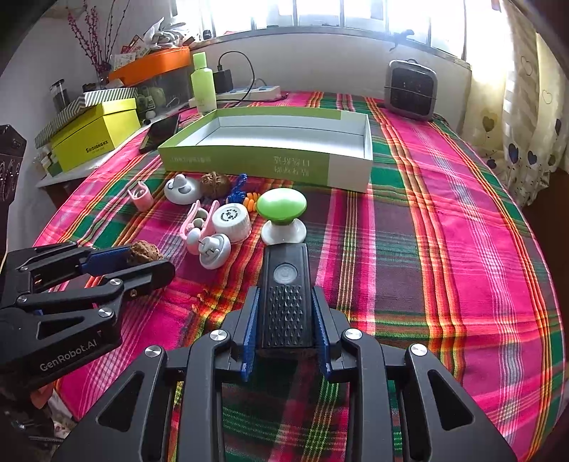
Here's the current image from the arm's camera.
the surface at (303, 83) range from camera (inches)	22.0
farther object (the surface at (155, 210) | the surface at (395, 110))	surface at (395, 110)
farther of the surface at (269, 149) and the surface at (241, 377)	surface at (269, 149)
